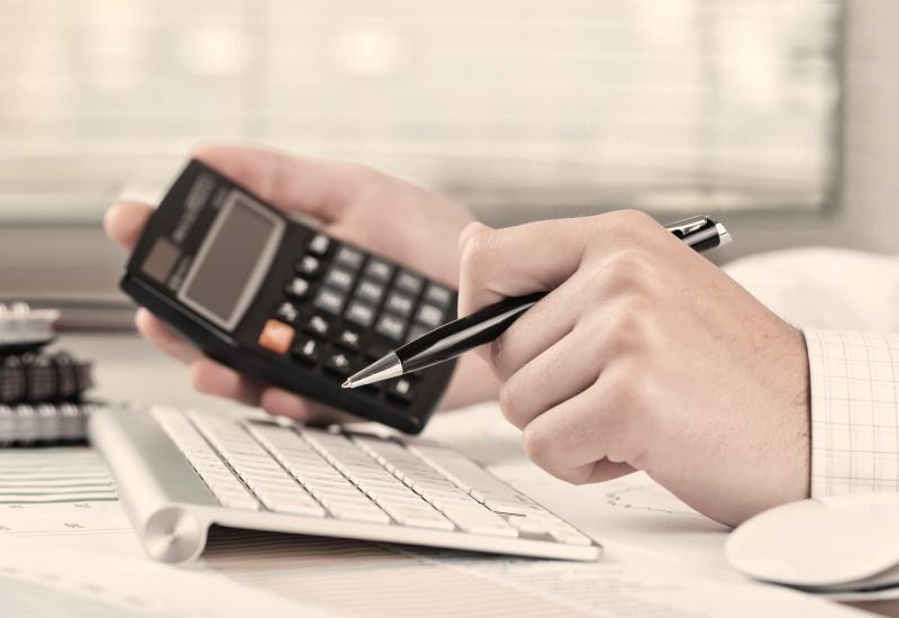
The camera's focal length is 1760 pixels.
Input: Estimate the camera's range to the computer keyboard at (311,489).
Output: The camera is 55.4 centimetres from the computer keyboard at (311,489).
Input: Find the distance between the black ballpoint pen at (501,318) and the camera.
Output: Estimated at 59.2 centimetres.
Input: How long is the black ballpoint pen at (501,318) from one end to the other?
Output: About 13.8 centimetres, I think.
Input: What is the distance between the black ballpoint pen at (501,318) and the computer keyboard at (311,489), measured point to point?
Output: roughly 9.0 centimetres
